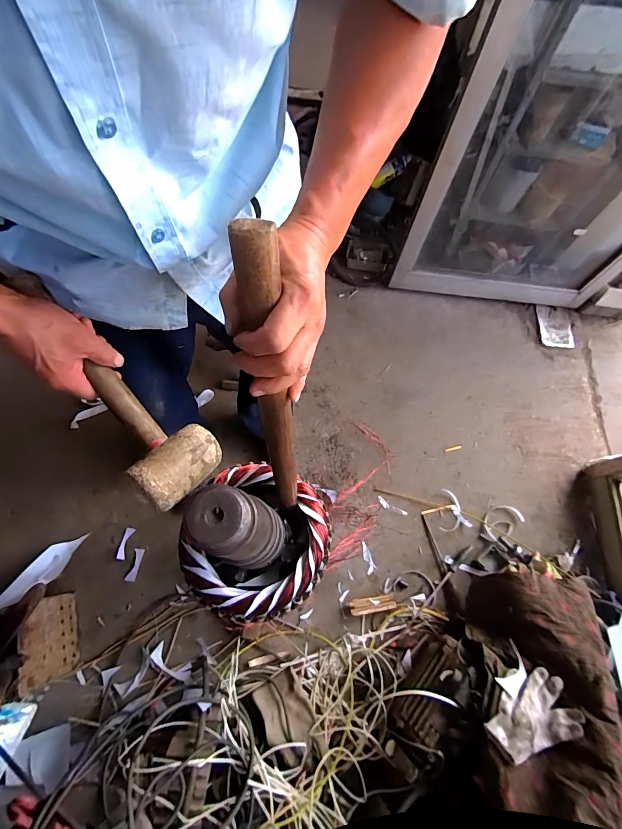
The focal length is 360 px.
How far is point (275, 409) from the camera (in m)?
0.349
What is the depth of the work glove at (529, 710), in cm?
75.2
